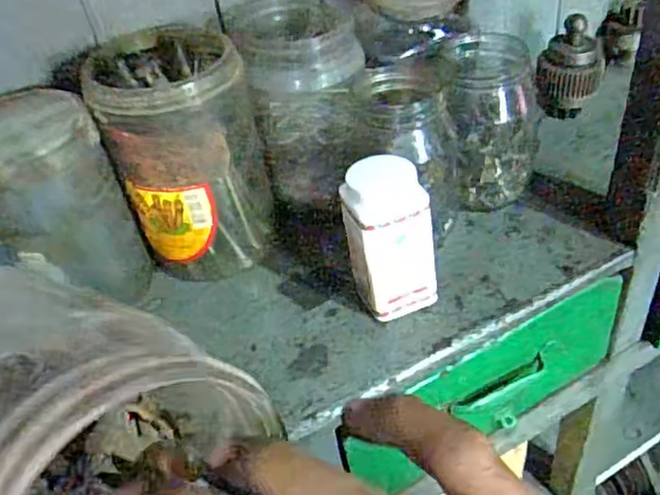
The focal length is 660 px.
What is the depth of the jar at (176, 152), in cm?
48.2
